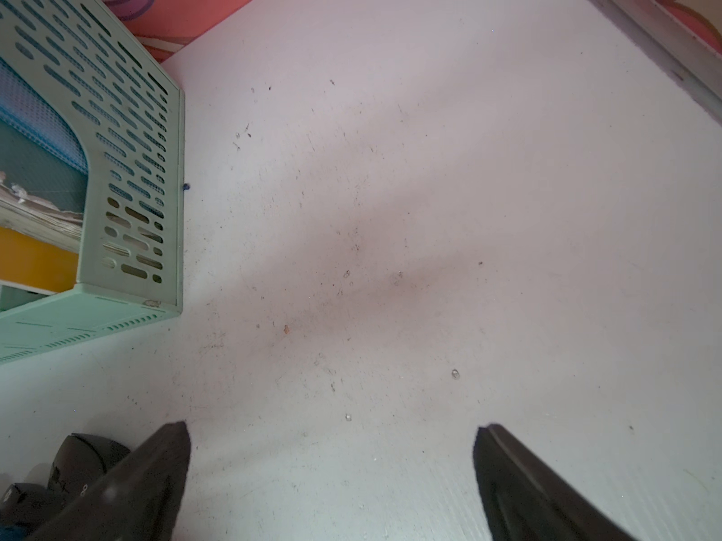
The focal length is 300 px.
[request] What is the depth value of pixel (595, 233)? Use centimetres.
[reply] Pixel (595, 233) sits about 20.9 centimetres away.
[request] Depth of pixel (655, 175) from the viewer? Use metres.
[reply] Pixel (655, 175) sits about 0.210 metres away.
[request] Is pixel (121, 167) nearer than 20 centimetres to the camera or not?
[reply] no
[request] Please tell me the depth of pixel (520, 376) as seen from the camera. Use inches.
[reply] Roughly 7.7 inches.
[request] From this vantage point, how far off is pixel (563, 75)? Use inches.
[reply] It's roughly 9.6 inches from the lens.
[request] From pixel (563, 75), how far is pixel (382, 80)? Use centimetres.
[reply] Roughly 14.3 centimetres.
